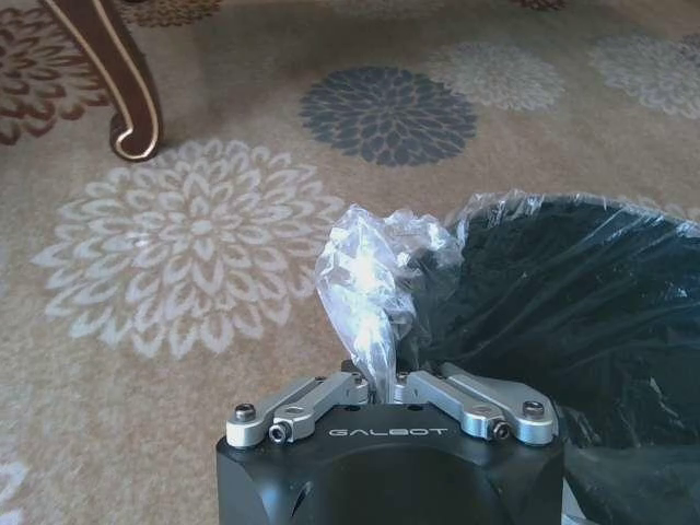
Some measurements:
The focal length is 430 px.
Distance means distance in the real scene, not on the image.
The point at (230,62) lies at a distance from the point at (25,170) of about 48.8 centimeters.
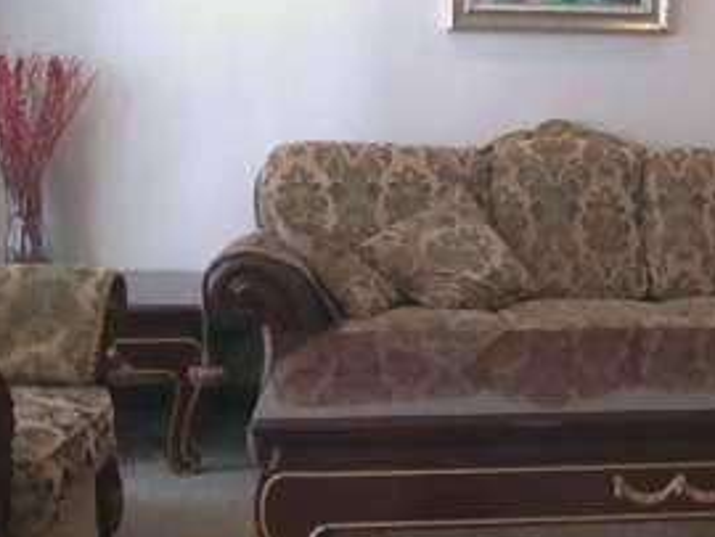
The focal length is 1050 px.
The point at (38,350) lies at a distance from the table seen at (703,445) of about 138.8 centimeters.
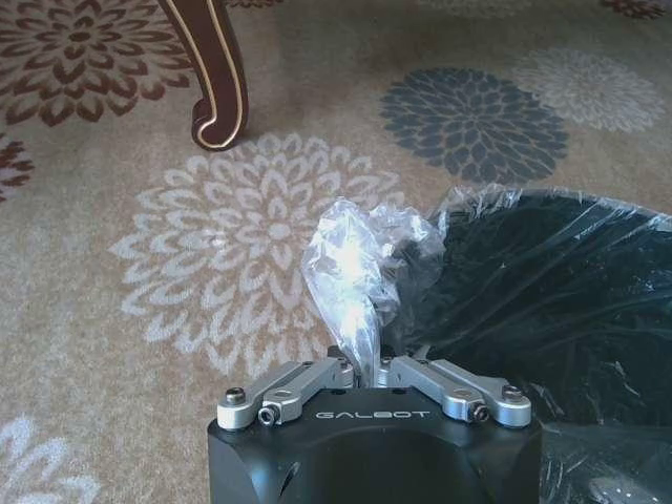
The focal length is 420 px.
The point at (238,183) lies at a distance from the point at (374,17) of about 66.6 centimeters.
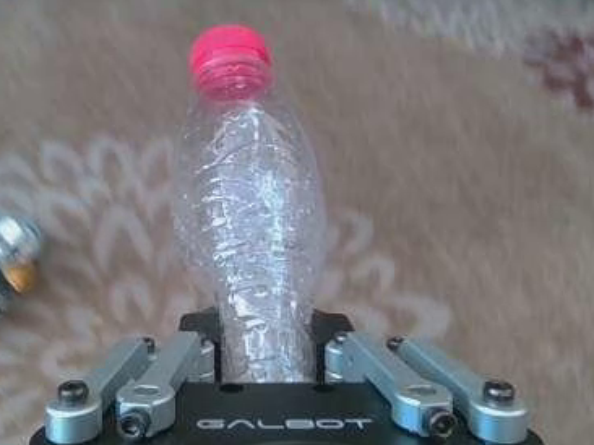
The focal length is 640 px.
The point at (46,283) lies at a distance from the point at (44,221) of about 6.3 centimeters.
